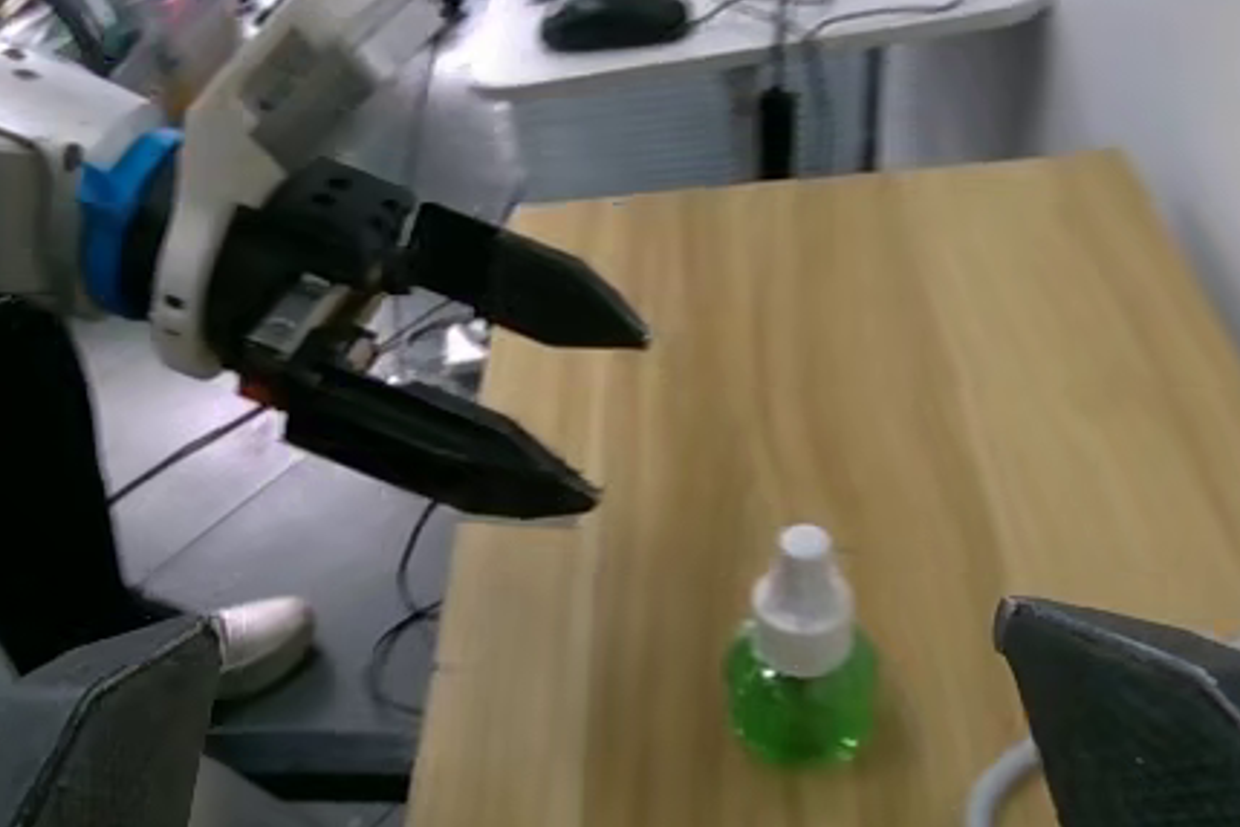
gripper aperture needed for the bottle? No need to be exact. Write numbers in words.
Four centimetres.
Does the white cap fit in 5 centimetres of space side to side? Reply YES or NO.
YES.
What's the physical length of the white cap? No need to be exact. Write numbers in words.
Four centimetres.
Not the pixel distance, the real one: how far is the bottle located at (799, 663) from the white cap located at (799, 600)? No need to be exact. Write numbers in words.
Two centimetres.
